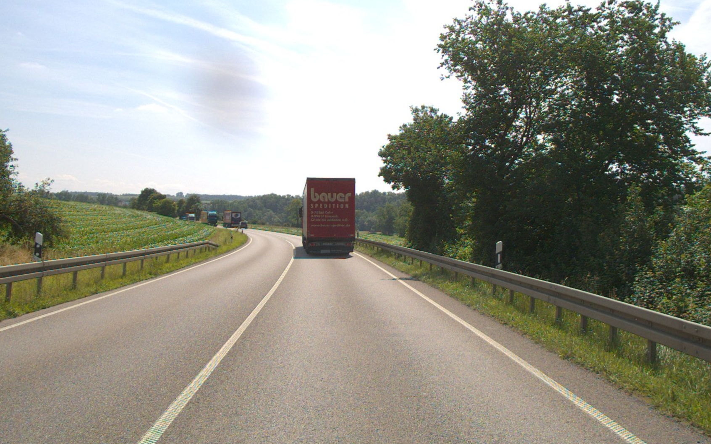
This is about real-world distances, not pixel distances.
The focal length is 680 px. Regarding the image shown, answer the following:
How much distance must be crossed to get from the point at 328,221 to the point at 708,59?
19.1 metres

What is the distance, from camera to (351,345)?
29.1 feet

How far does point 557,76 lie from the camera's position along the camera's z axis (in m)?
22.2

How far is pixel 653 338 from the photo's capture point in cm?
744

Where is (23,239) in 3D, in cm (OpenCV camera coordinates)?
(-1817, 92, 3695)

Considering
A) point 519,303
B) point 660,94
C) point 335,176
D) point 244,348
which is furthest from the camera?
point 335,176

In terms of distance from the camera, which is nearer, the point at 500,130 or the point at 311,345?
the point at 311,345

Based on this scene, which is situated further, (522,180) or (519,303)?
(522,180)

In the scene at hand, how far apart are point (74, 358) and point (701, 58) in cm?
2006

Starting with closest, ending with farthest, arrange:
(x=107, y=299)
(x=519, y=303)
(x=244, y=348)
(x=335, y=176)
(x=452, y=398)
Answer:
1. (x=452, y=398)
2. (x=244, y=348)
3. (x=519, y=303)
4. (x=107, y=299)
5. (x=335, y=176)

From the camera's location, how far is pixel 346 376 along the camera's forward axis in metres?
6.97

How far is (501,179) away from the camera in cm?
2183

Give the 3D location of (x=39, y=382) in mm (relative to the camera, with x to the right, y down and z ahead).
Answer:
(-3113, 1508, 6640)

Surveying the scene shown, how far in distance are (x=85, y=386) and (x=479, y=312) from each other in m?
7.79

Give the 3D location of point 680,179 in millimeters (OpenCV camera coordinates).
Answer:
(10050, -1249, 21072)

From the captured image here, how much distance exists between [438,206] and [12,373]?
99.5ft

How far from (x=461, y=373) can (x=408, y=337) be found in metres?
2.21

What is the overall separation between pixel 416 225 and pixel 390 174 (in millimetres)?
3100

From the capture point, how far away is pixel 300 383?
663cm

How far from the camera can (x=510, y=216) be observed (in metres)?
22.8

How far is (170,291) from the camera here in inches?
636

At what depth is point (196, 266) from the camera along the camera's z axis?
26066 millimetres

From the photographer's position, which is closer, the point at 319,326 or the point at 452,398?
the point at 452,398
